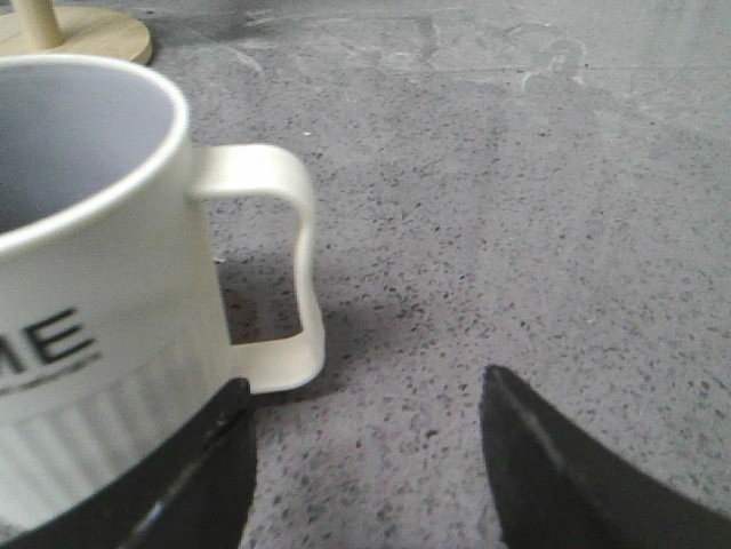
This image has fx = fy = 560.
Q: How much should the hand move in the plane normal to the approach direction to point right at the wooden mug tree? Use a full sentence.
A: You point straight at the wooden mug tree after moving 200 mm to the left and 83 mm up.
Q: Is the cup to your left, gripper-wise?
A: yep
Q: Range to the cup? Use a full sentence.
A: The cup is at a depth of 112 mm.
